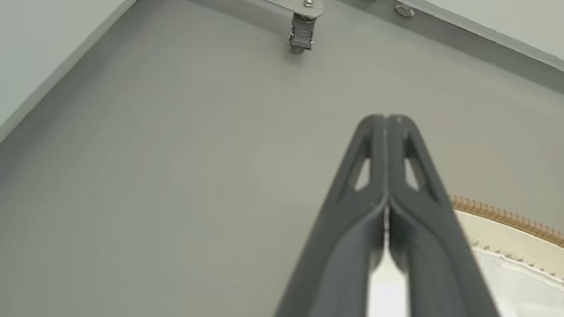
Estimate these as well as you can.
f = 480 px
real distance the spot at (176, 159) to the spot at (179, 117):
6.0 centimeters
the spot at (33, 265)-the spot at (176, 159) closer to camera:
the spot at (33, 265)
which farther the spot at (25, 209) or the spot at (509, 180):
the spot at (509, 180)
the spot at (324, 162) depth value:
60.6 centimeters
